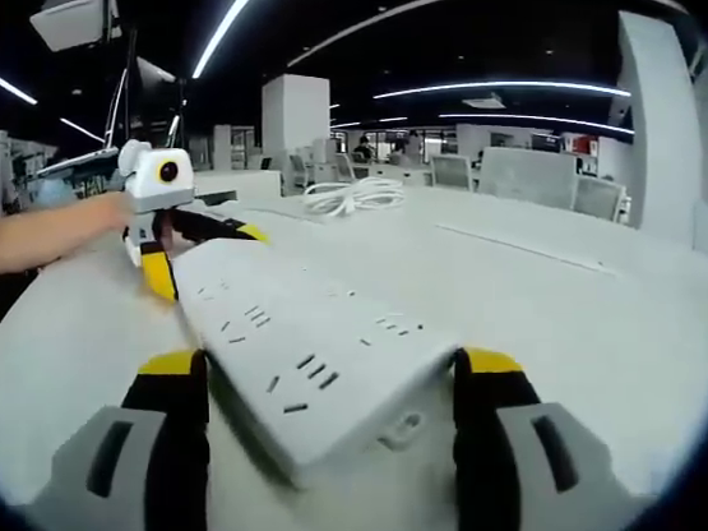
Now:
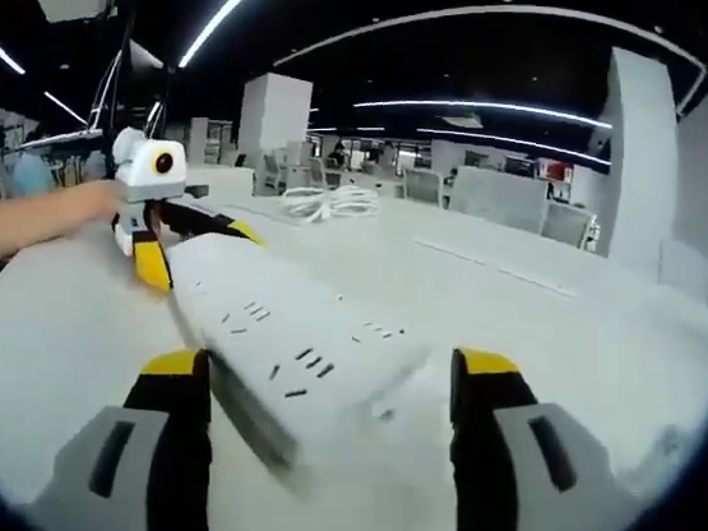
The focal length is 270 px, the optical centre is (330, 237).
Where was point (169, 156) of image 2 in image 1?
[173, 164]
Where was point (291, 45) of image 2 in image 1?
[303, 43]
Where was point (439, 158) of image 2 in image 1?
[465, 143]
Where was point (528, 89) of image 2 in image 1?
[544, 64]
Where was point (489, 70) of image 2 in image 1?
[502, 48]
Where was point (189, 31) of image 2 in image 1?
[197, 42]
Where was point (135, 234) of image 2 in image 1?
[143, 245]
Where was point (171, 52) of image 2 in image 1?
[182, 65]
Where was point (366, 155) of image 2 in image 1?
[392, 146]
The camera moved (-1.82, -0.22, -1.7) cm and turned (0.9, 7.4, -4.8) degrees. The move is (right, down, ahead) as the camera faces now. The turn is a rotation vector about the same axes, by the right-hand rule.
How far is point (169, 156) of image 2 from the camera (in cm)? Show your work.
In image 1: (173, 164)
Lens distortion: too large to triangulate
Depth ≈ 22.5 cm
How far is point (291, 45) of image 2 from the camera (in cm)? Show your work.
In image 1: (303, 43)
Lens distortion: too large to triangulate
Depth ≈ 333.4 cm
